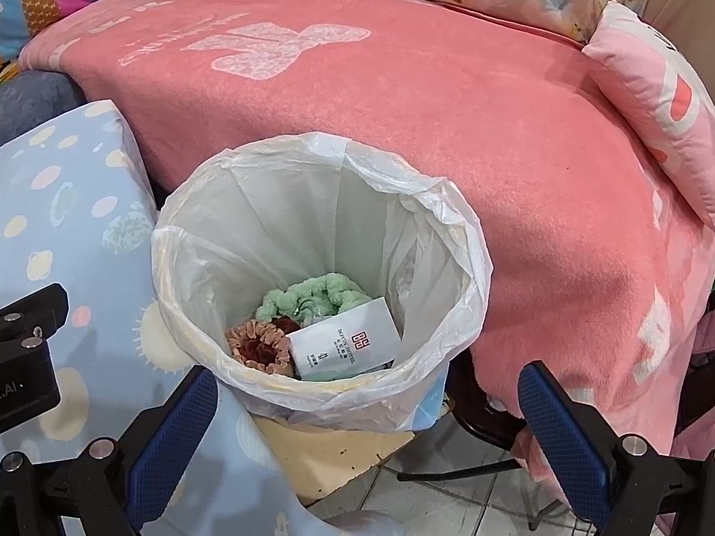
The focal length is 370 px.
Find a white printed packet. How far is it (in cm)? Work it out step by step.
Position in the image: (351, 342)
Endpoints: (294, 366), (395, 325)
Span in pixels = √((395 - 294)² + (366 - 325)²) = 109 px
Physical span ≈ 11.3 cm
Distance = focal length · physical span / span in pixels = 370 · 11.3 / 109 = 38.4 cm
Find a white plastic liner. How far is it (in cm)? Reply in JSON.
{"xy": [426, 217], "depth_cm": 32.3}
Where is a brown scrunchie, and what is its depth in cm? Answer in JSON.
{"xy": [259, 345], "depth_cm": 36.6}
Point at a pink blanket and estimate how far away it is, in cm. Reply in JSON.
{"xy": [397, 101], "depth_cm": 38.3}
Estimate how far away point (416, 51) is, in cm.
49.6
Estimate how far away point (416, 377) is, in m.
0.208
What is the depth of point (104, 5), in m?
0.717
